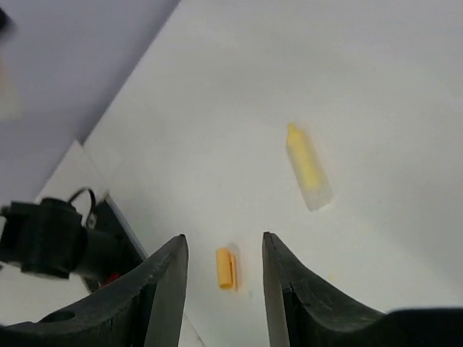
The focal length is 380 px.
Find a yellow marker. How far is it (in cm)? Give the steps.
Pixel: (309, 173)
Opposite edges: (294, 170), (319, 160)
Span in pixels = √((319 − 294)² + (170 − 160)²) = 27 px
Physical span ≈ 2.8 cm
Depth = focal length × physical span ÷ span in pixels = 380 × 2.8 ÷ 27 = 39.4 cm
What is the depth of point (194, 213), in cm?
45.3
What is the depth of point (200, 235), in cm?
43.6
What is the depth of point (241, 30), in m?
0.505
